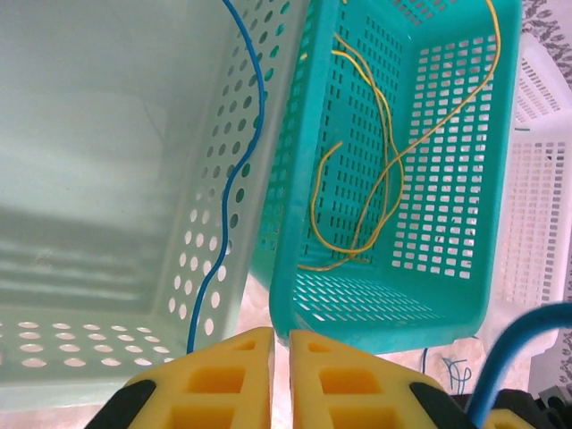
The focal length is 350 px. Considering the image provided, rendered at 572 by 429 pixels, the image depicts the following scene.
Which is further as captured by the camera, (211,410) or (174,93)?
(174,93)

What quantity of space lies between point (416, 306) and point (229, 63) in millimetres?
256

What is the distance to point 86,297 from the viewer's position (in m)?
0.21

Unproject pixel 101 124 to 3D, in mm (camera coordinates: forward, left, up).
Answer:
(212, 109, 56)

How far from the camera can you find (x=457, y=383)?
534mm

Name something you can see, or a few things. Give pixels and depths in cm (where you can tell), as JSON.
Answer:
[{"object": "pale green basket", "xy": [107, 134], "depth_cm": 21.5}, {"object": "blue cable", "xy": [231, 178]}, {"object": "teal basket", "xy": [447, 268], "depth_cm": 34.8}, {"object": "yellow cable", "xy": [387, 167]}, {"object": "white basket", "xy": [545, 179], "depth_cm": 52.2}]

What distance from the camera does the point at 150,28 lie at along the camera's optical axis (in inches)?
8.95

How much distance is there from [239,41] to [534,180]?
512 mm

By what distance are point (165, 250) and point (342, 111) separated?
0.21 m

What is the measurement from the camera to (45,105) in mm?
194

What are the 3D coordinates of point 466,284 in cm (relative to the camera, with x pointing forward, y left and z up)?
(33.5, -17.9, -6.4)

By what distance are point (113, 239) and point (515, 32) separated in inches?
16.17

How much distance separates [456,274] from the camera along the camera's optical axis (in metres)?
0.34

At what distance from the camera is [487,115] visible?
35.0 cm

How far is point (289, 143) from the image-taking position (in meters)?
0.18

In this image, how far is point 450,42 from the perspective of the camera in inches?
15.02

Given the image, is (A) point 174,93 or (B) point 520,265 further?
(B) point 520,265

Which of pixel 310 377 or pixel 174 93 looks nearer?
pixel 310 377
